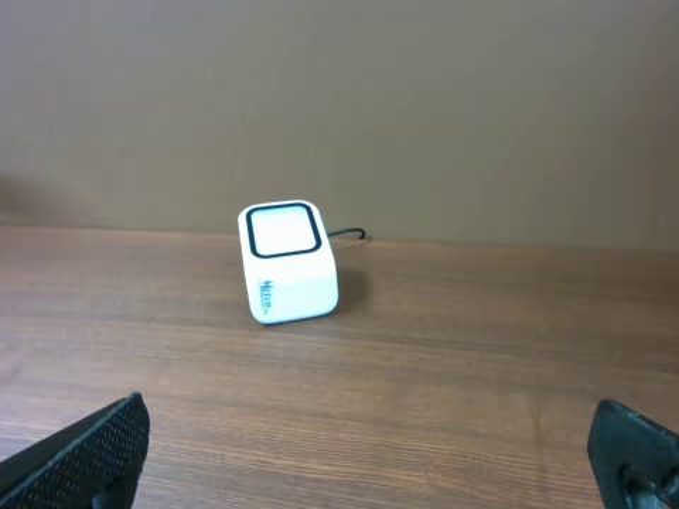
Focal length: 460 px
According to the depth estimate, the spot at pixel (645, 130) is 50.9 centimetres from the camera.
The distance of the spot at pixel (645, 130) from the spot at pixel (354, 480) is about 50.0 centimetres.
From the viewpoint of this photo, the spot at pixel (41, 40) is 62.3 centimetres away.
